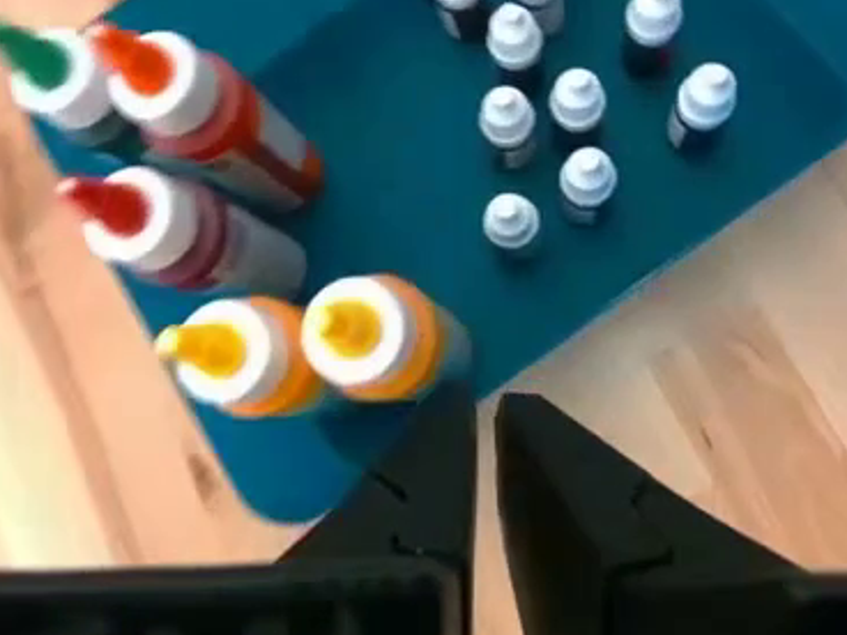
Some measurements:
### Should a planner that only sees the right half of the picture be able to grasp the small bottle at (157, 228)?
no

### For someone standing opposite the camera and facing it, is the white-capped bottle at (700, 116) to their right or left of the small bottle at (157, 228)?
left

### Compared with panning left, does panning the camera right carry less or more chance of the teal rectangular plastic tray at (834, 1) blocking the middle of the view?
more

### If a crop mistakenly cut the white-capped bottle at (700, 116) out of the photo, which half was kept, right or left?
left

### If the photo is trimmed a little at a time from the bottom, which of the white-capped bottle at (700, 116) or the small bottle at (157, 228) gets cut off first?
the small bottle

